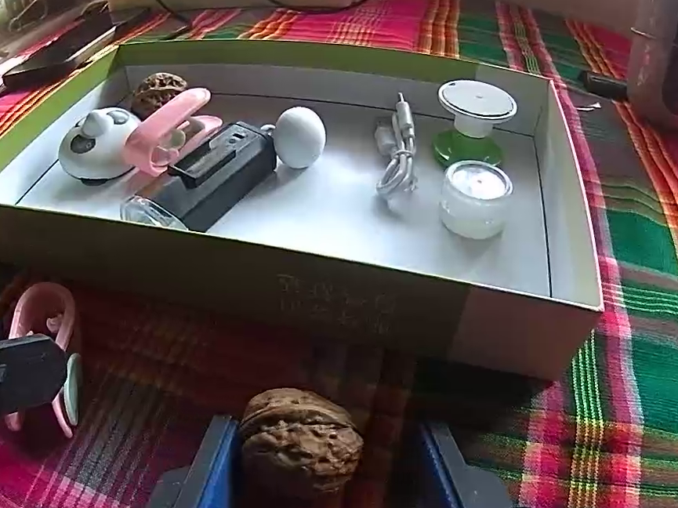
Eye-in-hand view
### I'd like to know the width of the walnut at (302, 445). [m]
The walnut at (302, 445): about 0.029 metres.

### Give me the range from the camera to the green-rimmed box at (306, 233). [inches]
Maybe 7.0 inches.

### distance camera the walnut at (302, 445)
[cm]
Somewhere near 10.5 centimetres.

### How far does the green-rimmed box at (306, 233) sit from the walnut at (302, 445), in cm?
About 9.4 centimetres, straight-line.

